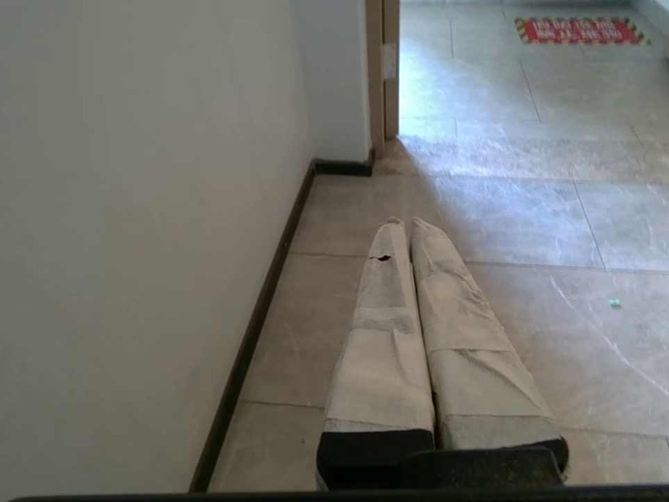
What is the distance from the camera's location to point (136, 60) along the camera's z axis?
0.553m

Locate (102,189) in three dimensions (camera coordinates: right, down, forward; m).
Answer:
(-0.248, -0.066, 0.508)

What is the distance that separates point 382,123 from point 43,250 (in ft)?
3.679

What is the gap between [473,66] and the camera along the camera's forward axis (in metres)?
2.003

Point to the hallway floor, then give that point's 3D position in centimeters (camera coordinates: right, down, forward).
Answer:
(617, 230), at (72.8, -5.3, 112.0)

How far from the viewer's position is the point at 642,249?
41.77 inches

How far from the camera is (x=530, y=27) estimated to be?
7.658 ft

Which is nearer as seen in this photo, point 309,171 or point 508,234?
point 508,234

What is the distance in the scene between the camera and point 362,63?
47.12 inches

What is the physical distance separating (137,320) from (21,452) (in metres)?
0.188

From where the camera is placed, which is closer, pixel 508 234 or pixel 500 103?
pixel 508 234

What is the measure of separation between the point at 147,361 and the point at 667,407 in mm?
868

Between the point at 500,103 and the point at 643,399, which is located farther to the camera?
the point at 500,103

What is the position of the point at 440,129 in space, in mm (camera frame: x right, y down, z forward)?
(373, -426, 1583)

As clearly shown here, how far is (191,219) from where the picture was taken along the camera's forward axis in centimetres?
70.2

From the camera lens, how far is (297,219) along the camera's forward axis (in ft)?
4.087

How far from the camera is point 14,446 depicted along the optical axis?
1.351 ft

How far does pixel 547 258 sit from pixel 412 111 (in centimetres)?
85.6
